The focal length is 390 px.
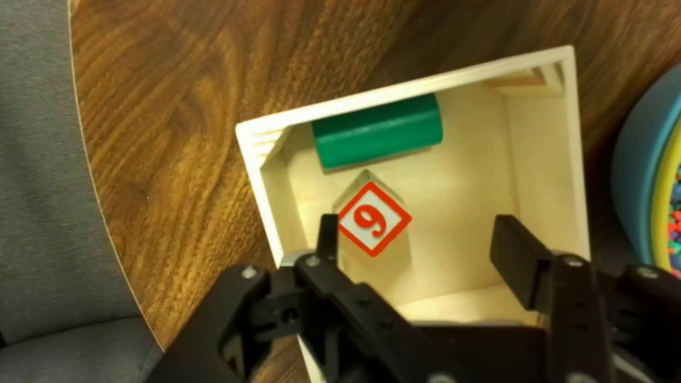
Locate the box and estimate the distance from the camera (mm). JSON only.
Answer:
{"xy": [577, 159], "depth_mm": 160}

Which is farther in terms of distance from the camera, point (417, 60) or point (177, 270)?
point (177, 270)

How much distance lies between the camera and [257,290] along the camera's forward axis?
0.350 feet

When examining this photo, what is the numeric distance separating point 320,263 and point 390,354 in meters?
0.048

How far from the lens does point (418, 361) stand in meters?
0.073

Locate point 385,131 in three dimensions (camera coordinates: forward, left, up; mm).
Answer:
(185, -20, 29)

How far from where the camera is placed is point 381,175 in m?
0.220

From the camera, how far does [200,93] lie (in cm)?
20.8

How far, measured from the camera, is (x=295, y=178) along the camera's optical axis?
219 mm

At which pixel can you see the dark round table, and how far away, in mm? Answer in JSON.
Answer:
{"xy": [175, 106], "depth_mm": 210}

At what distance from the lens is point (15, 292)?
0.912m

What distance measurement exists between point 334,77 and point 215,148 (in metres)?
0.076

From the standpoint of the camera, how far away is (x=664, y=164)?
0.487 feet

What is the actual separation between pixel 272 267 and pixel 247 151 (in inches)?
3.71

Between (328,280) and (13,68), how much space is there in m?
0.984

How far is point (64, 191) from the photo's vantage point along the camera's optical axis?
849 mm

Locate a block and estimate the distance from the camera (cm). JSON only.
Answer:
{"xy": [375, 219], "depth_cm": 19.5}

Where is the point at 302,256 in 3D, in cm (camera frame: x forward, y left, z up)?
(12.3, 1.3, -2.0)

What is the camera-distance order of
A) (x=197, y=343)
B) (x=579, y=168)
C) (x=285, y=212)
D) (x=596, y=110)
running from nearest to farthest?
(x=197, y=343) → (x=579, y=168) → (x=285, y=212) → (x=596, y=110)

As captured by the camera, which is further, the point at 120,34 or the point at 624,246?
the point at 624,246

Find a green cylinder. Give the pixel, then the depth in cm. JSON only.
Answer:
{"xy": [378, 132], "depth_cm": 18.4}
